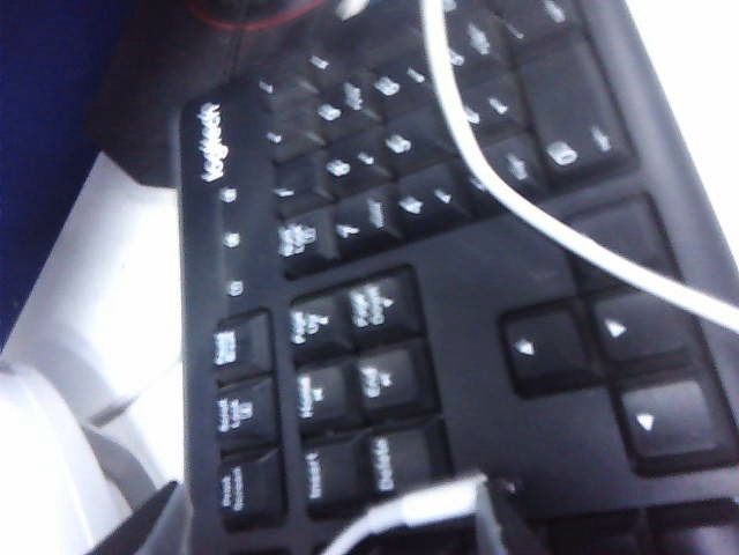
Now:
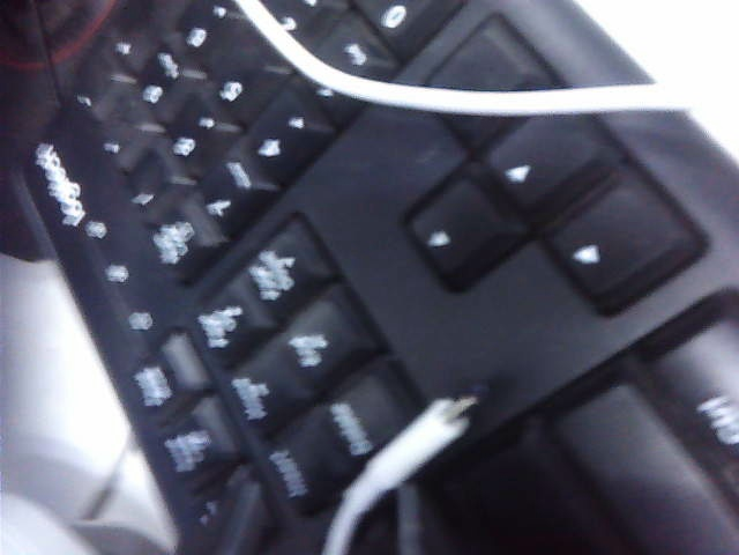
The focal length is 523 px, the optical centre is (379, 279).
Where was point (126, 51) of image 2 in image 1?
[321, 66]
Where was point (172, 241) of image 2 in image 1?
[292, 237]
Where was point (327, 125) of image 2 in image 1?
[468, 211]
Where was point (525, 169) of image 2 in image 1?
[622, 329]
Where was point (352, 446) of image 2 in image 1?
[379, 480]
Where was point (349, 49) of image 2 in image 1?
[514, 161]
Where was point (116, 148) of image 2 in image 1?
[276, 139]
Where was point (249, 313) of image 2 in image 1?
[333, 327]
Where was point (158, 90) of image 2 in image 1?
[336, 112]
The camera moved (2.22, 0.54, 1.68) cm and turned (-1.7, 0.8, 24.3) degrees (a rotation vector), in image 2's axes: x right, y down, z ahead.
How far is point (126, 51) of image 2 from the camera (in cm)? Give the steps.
Same point in image 1: (321, 66)
Lens distortion: small
With the camera's turn undone = (321, 66) rotated by (1.7, -0.8, -24.3) degrees = (226, 93)
Disparity in x = 226 - 126 = 100 px
Pixels from centre = 226 - 379 = -153 px
Depth = (focal length * move right - pixels from centre * move ahead) / disparity = (523 * 2.22 - (-153) * 1.68) / 100 = (1161.06 - (-257.04)) / 100 = 1418.1 / 100 = 14.2 cm
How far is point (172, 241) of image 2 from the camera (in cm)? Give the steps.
Same point in image 1: (292, 237)
Lens distortion: small
With the camera's turn undone = (292, 237) rotated by (1.7, -0.8, -24.3) degrees = (272, 263)
Disparity in x = 272 - 172 = 100 px
Pixels from centre = 272 - 379 = -107 px
Depth = (focal length * move right - pixels from centre * move ahead) / disparity = (523 * 2.22 - (-107) * 1.68) / 100 = (1161.06 - (-179.76)) / 100 = 1340.82 / 100 = 13.4 cm
